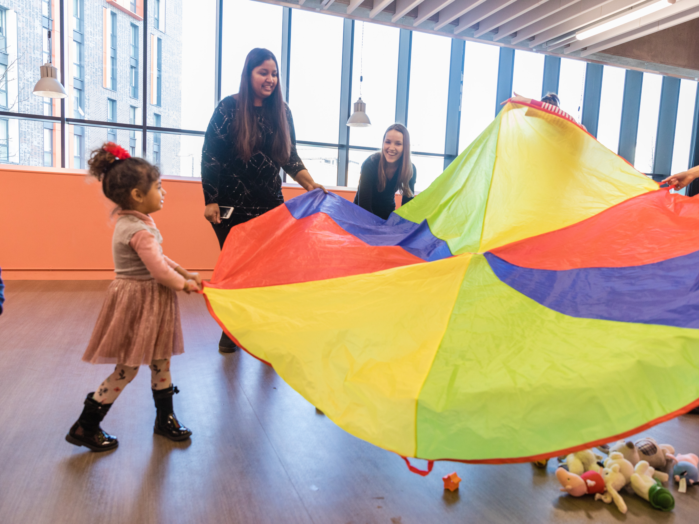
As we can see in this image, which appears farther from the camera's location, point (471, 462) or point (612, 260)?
point (612, 260)

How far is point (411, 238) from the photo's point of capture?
201 centimetres

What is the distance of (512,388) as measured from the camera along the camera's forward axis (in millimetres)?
1032

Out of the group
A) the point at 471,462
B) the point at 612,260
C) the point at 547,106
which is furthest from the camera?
the point at 547,106

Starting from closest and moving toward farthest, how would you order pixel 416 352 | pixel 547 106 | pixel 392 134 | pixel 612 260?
pixel 416 352 → pixel 612 260 → pixel 547 106 → pixel 392 134

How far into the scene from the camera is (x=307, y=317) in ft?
4.44

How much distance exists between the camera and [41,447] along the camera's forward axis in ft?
4.56

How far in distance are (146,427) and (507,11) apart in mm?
4983

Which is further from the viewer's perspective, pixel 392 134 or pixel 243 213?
pixel 392 134

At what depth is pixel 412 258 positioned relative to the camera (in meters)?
1.79

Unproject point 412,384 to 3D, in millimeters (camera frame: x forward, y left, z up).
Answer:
(1077, -140, -274)

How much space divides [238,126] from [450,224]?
990 millimetres

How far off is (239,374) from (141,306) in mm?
796

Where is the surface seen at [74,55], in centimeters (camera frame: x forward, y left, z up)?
(564, 327, 245)

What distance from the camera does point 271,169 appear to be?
7.17 feet

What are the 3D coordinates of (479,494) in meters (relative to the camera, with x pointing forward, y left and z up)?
(1.29, -0.35, -0.62)

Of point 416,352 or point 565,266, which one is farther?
point 565,266

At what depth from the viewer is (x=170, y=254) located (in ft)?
14.4

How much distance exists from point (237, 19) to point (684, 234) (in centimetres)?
603

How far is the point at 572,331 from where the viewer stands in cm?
121

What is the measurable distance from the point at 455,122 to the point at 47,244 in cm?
577

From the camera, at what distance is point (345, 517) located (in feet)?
3.81

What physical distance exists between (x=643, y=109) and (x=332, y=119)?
5.51 meters
